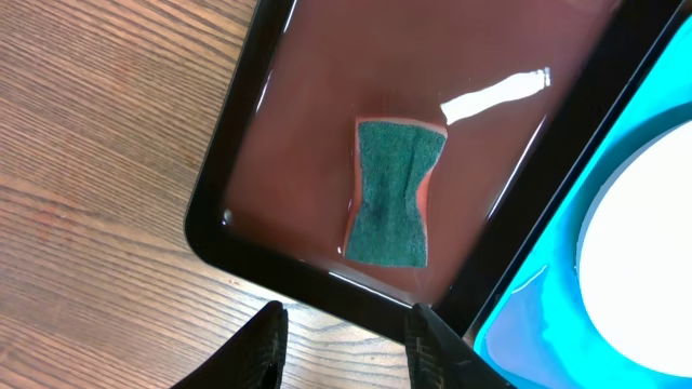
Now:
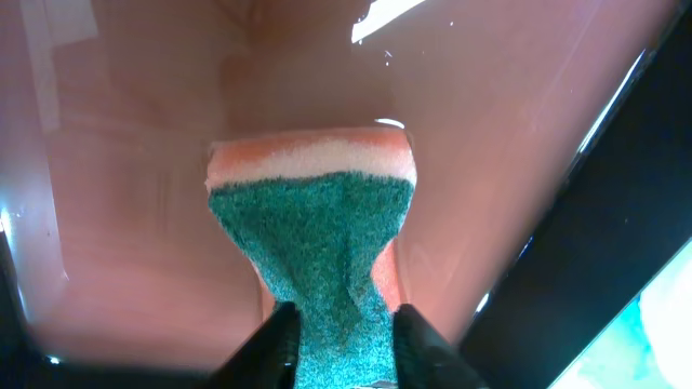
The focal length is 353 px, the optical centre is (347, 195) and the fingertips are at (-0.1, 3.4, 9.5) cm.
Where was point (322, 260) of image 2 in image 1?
[400, 163]
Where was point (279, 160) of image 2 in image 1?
[389, 119]
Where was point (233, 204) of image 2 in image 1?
[369, 128]
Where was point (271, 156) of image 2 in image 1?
[386, 118]
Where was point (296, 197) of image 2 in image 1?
[396, 129]
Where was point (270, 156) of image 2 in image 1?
[385, 117]
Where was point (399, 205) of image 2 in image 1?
[438, 144]
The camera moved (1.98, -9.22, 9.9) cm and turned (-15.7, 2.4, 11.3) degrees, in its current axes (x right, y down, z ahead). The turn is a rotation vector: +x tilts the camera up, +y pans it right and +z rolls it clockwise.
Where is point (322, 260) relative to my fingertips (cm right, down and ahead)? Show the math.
Same point in image 1: (400, 163)
Lens distortion: small
Without the rotation = (400, 163) rotated by (15.7, -2.4, -11.3) degrees = (370, 52)
Disparity in y = 52 − 260 = -208 px
Pixels from centre = 52 − 195 = -143 px
Depth = (focal length × move down − pixels from centre × move ahead) / disparity = (353 × (-9.22) − (-143) × 9.9) / (-208) = (-3254.66 − (-1415.7)) / (-208) = -1838.96 / (-208) = 8.8 cm
Right of the camera = (x − centre x) × depth / focal length = (322 − 347) × 8.8 / 353 = -0.6 cm
Down from the camera = (y − centre y) × depth / focal length = (260 − 195) × 8.8 / 353 = 1.6 cm
From the fingertips = (right, down, depth) − fingertips = (-0.6, 1.6, 8.8) − (-0.1, 3.4, 9.5) = (-0.5, -1.8, -0.7) cm
If I closed now, would that point be between the fingertips? no
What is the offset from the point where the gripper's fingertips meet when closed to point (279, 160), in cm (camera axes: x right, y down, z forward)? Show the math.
Same point in image 1: (389, 119)
Lens distortion: small
Without the rotation = (389, 119) rotated by (15.7, -2.4, -11.3) degrees = (350, 3)
Disparity in y = 3 − 160 = -157 px
Pixels from centre = 3 − 195 = -192 px
Depth = (focal length × move down − pixels from centre × move ahead) / disparity = (353 × (-9.22) − (-192) × 9.9) / (-157) = (-3254.66 − (-1900.8)) / (-157) = -1353.86 / (-157) = 8.6 cm
Right of the camera = (x − centre x) × depth / focal length = (279 − 347) × 8.6 / 353 = -1.7 cm
Down from the camera = (y − centre y) × depth / focal length = (160 − 195) × 8.6 / 353 = -0.9 cm
From the fingertips = (right, down, depth) − fingertips = (-1.7, -0.9, 8.6) − (-0.1, 3.4, 9.5) = (-1.6, -4.3, -0.9) cm
If I closed now, would that point be between the fingertips? no
